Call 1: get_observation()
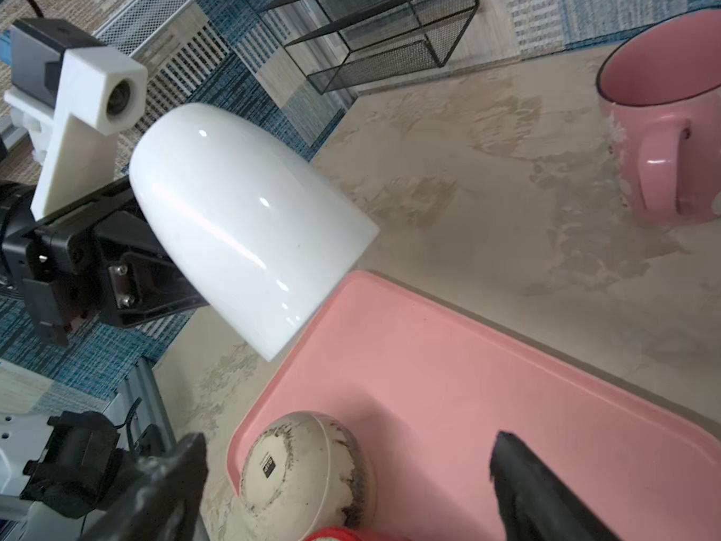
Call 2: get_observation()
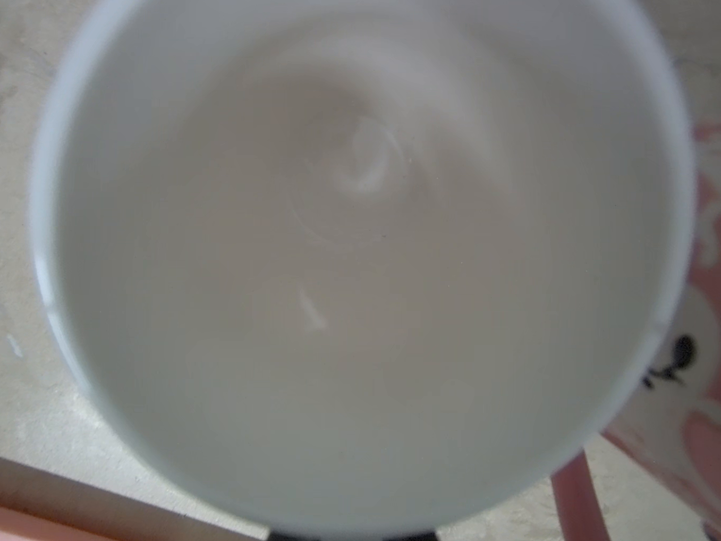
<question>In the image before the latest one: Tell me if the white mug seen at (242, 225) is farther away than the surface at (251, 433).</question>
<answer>no</answer>
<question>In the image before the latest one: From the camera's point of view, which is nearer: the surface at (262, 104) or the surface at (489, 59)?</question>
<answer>the surface at (489, 59)</answer>
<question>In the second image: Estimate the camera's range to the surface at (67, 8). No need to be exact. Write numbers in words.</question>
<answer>one hundred eighteen millimetres</answer>
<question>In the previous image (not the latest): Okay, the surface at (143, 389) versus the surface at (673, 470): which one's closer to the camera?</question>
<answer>the surface at (673, 470)</answer>
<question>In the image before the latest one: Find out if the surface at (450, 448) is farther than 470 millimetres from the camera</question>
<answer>no</answer>
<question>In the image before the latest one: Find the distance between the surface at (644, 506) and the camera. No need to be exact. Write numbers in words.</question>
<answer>two hundred twenty-one millimetres</answer>
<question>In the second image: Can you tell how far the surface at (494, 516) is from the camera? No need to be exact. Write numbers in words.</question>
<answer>one hundred ninety-one millimetres</answer>
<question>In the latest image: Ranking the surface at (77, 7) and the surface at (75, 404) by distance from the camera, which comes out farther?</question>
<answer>the surface at (75, 404)</answer>
